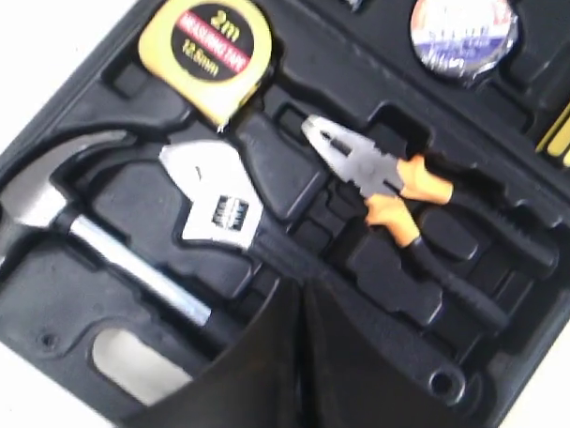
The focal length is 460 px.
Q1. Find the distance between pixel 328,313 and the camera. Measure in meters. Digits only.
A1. 0.097

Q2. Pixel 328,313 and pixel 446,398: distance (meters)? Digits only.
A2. 0.170

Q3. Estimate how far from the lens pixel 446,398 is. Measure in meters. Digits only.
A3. 0.234

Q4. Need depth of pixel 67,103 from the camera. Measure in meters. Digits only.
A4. 0.224

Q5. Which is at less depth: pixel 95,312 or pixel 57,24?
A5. pixel 95,312

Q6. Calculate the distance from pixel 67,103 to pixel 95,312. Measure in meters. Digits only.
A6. 0.100

